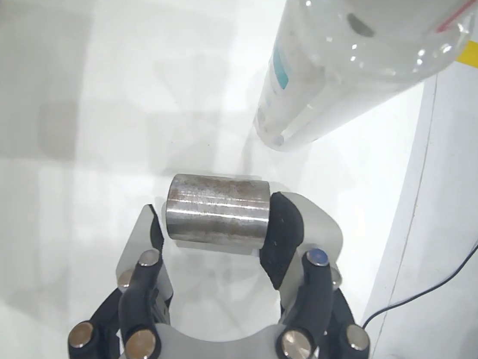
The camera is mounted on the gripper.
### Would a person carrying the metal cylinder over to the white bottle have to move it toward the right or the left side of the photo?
Right

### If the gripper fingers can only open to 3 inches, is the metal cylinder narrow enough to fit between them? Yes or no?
Yes

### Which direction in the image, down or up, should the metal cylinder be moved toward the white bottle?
Up

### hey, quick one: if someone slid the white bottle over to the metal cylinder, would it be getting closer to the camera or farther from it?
Farther

